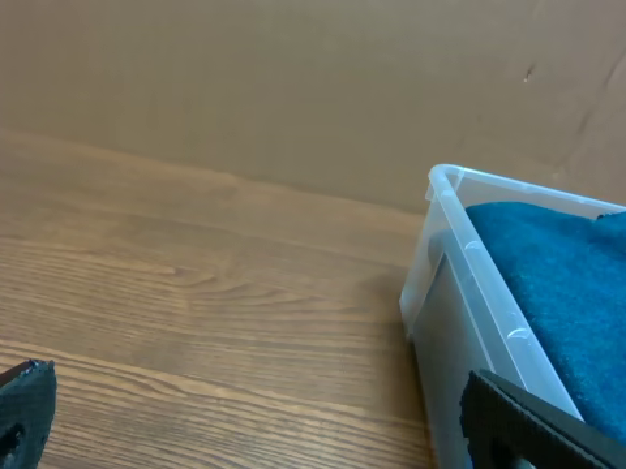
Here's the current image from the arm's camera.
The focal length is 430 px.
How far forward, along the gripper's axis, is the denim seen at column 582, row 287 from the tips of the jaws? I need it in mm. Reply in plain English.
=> About 149 mm along the axis.
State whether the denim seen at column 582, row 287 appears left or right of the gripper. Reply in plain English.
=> Looks like right.
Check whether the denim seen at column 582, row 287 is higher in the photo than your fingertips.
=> Yes.
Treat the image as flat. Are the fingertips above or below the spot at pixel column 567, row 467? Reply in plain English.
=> In the image, the fingertips are above the spot at pixel column 567, row 467.
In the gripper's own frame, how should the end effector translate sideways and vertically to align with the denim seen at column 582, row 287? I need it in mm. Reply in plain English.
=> The gripper should go 201 mm to the right and 70 mm down.
